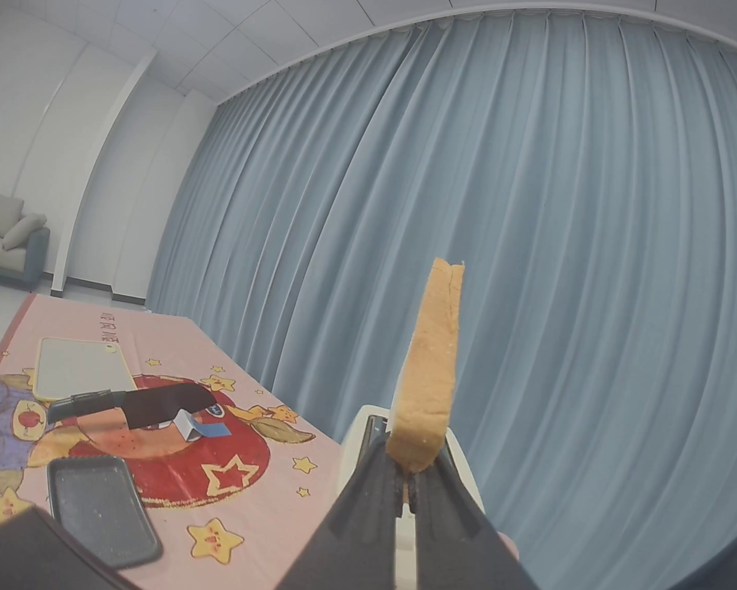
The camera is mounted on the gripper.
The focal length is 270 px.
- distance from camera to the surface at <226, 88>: 268.4 centimeters.
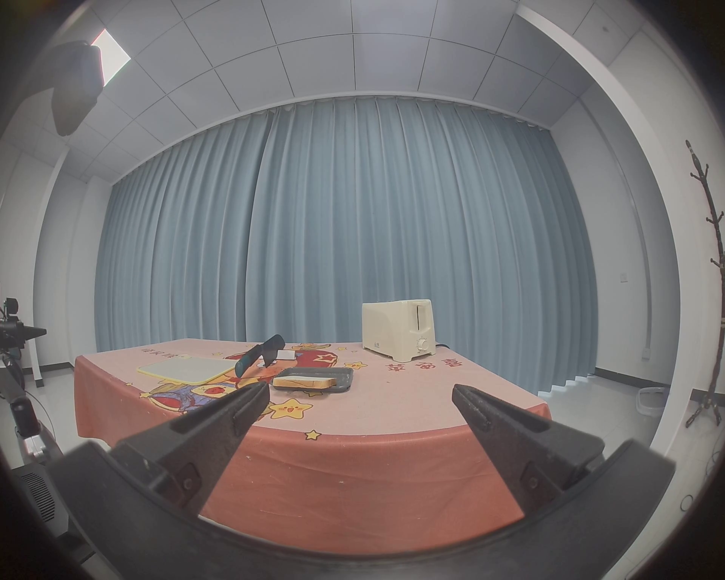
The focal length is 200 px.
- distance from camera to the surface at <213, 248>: 131.3 centimeters.
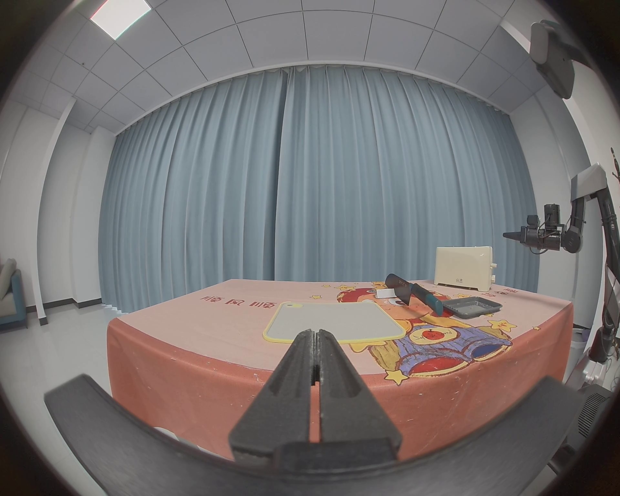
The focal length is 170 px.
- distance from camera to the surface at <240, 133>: 128.6 centimeters.
